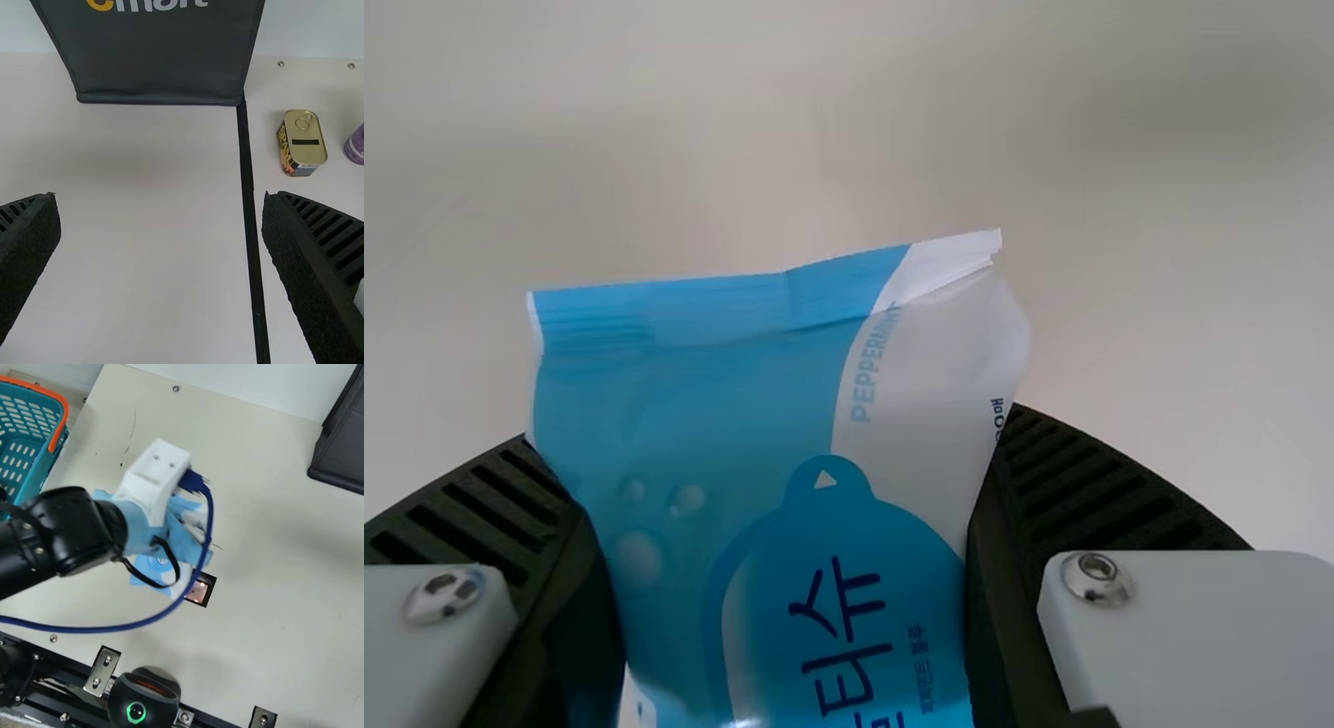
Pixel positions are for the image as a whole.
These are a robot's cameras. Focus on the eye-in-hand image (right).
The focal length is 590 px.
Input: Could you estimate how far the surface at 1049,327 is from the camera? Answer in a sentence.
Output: Looking through the camera, the surface at 1049,327 is about 29.6 cm away.
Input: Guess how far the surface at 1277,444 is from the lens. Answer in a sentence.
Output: The z-distance from the camera to the surface at 1277,444 is 30.5 cm.
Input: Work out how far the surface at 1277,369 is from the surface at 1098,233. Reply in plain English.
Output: Straight-line distance, the surface at 1277,369 to the surface at 1098,233: 12.0 cm.
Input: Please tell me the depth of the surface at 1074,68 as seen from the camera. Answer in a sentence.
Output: The camera depth at the surface at 1074,68 is 29.9 cm.
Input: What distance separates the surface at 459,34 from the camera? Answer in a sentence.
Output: The surface at 459,34 has a depth from the camera of 27.5 cm.
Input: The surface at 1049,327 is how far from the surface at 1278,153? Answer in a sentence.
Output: From the surface at 1278,153 to the surface at 1049,327 it is 15.6 cm.
